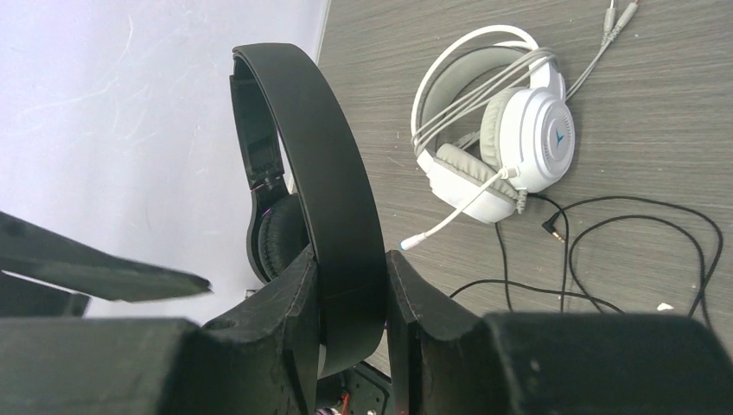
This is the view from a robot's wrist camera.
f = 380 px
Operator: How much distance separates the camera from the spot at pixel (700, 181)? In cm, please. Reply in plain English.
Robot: The distance from the camera to the spot at pixel (700, 181) is 30.9 centimetres.
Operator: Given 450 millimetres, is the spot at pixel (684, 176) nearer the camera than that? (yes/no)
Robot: yes
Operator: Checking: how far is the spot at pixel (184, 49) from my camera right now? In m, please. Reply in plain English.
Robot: Measured from the camera, the spot at pixel (184, 49) is 0.635 metres away.
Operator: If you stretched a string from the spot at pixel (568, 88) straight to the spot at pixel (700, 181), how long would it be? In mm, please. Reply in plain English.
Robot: Straight-line distance, the spot at pixel (568, 88) to the spot at pixel (700, 181): 149 millimetres.
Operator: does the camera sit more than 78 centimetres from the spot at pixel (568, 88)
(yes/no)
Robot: no
